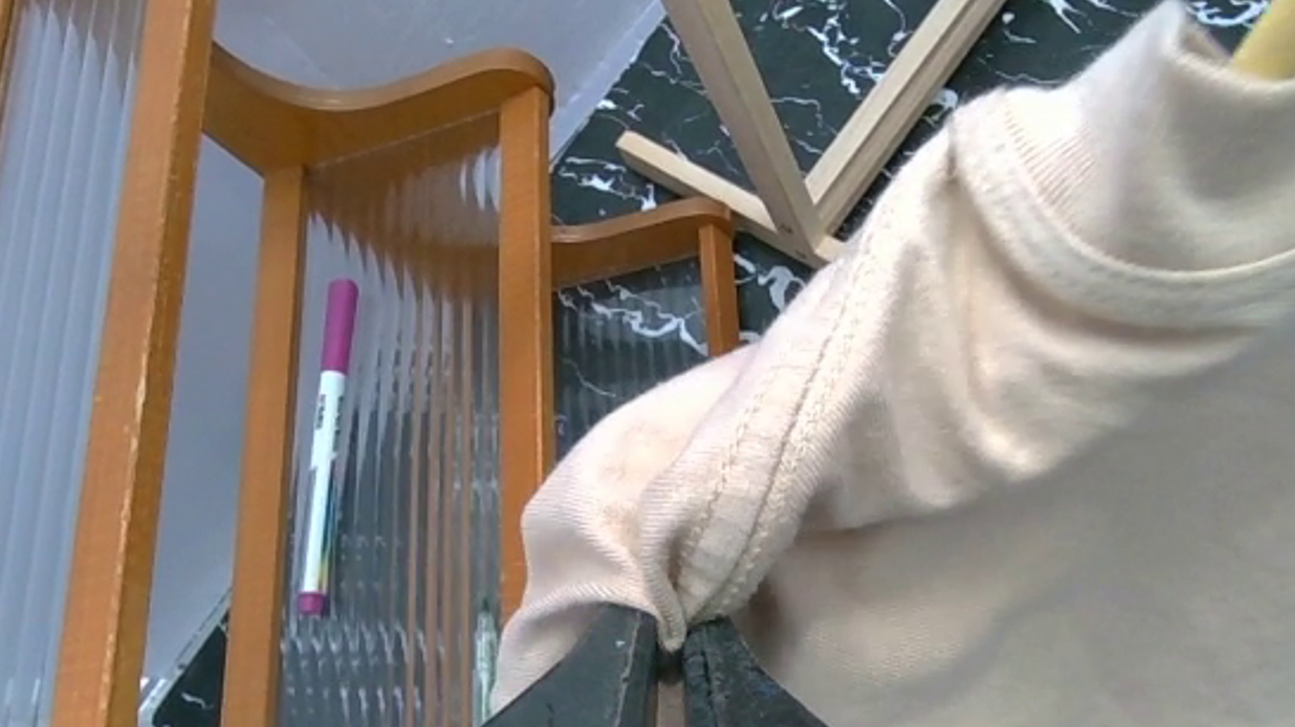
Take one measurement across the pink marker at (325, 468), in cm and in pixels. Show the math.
Physical span ≈ 14.2 cm
Edges: (311, 614), (344, 281)
Apparent span = √((344 − 311)² + (614 − 281)²) = 335 px
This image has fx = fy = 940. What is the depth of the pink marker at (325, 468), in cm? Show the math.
Depth = focal length × physical span / apparent span = 940 × 14.2 / 335 = 39.8 cm
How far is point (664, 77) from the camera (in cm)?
57.2
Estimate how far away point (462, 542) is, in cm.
35.2
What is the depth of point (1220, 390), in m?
0.15
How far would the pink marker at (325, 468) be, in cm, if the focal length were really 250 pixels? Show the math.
Depth = focal length × physical span / apparent span = 250 × 14.2 / 335 = 10.6 cm
